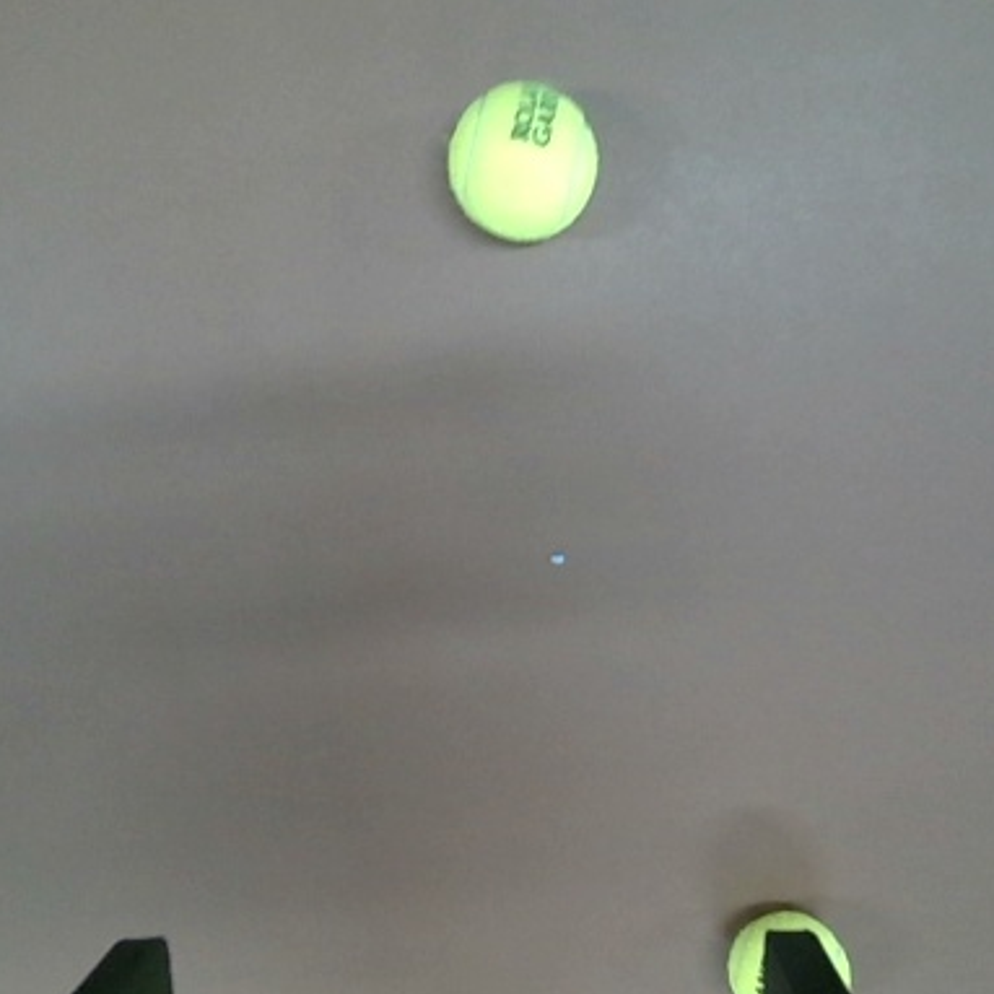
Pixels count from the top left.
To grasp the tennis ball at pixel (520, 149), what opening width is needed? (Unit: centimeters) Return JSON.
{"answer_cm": 6.6}
